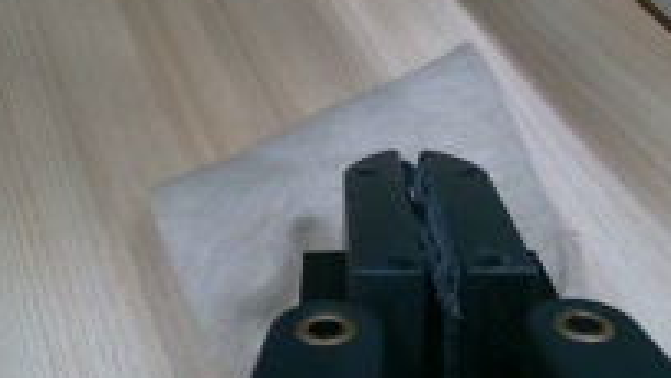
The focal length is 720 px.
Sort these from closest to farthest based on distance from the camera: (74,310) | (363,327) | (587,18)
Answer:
(363,327) → (74,310) → (587,18)

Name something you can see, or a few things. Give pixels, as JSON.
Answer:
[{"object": "cloth", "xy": [258, 228]}]

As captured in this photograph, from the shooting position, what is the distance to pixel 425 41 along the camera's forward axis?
209 millimetres

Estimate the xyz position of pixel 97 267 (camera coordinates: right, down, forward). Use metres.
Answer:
(-0.059, 0.020, 0.179)

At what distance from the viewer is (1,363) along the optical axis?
16.8 cm

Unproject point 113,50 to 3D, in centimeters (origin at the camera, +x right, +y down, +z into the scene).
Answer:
(-6.7, -4.2, 21.6)

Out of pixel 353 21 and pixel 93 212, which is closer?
pixel 93 212

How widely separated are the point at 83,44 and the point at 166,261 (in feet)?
0.268

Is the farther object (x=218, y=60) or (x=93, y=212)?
(x=218, y=60)

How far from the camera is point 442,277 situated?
0.073 meters

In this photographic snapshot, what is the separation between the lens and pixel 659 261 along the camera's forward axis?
0.169 m

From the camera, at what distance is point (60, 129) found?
7.97 inches

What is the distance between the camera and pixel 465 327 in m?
0.068

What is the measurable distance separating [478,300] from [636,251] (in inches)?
4.68

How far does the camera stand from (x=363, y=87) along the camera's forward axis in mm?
202

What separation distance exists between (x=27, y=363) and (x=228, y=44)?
10.3 cm

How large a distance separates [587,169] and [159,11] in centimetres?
13.6

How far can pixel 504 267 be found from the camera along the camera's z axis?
2.66 inches
